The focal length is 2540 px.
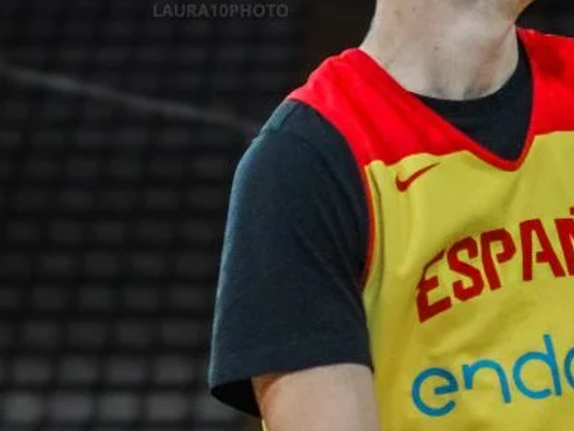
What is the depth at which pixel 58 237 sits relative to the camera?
2122 centimetres

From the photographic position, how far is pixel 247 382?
2.47 metres

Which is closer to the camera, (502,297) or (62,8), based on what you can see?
(502,297)

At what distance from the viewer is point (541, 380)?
2462 millimetres

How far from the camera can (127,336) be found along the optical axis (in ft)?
66.8

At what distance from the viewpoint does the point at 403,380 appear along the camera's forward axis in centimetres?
248

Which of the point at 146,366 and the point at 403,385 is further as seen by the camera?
the point at 146,366

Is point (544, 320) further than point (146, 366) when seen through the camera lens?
No

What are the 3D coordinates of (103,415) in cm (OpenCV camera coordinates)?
(-141, 153, 1977)

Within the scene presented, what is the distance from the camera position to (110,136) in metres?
22.1

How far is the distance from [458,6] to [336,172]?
0.77 feet

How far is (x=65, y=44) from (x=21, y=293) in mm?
2813

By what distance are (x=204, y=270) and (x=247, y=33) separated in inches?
121

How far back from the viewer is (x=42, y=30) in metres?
22.7

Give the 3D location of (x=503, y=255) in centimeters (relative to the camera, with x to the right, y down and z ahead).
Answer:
(21, 4, 248)

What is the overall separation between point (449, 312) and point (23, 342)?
1812cm

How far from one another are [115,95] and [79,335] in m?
2.20

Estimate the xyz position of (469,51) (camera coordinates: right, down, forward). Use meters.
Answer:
(0.18, -0.17, 2.56)

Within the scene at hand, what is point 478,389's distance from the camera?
2.46 m

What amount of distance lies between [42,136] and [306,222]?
783 inches

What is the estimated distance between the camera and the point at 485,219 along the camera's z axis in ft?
8.12
